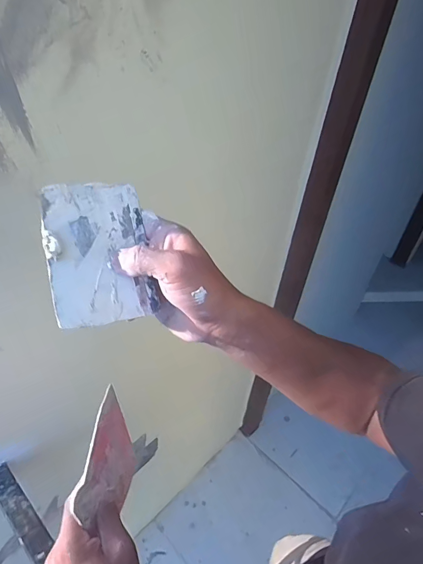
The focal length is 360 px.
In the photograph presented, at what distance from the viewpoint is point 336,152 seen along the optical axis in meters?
0.894

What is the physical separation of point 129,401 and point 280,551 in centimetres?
78.4

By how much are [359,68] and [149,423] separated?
1351mm

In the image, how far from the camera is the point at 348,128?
2.839ft

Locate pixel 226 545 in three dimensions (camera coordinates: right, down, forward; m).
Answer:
(0.057, 0.967, 1.322)

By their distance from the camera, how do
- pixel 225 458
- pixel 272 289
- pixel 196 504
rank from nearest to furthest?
pixel 272 289 → pixel 196 504 → pixel 225 458

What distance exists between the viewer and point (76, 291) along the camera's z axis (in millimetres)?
280

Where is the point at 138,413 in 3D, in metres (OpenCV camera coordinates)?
(-0.291, 0.525, 1.441)

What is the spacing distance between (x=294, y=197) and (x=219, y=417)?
3.402 ft

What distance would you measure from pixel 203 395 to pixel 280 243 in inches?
32.39

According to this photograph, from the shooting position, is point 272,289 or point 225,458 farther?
point 225,458

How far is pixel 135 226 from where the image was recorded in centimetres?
31.8

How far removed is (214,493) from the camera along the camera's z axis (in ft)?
4.739

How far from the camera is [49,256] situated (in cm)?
27.4

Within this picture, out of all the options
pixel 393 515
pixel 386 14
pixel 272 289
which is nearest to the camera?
pixel 393 515

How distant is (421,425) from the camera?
319mm

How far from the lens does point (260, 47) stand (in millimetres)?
802

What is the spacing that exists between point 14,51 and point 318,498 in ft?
5.536

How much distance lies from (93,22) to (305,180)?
665 mm

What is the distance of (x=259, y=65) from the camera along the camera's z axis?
0.815 metres

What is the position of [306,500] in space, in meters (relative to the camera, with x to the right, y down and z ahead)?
(0.386, 0.885, 1.458)

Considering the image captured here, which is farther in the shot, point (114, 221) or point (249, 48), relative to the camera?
point (249, 48)

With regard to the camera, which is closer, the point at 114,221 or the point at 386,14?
the point at 114,221
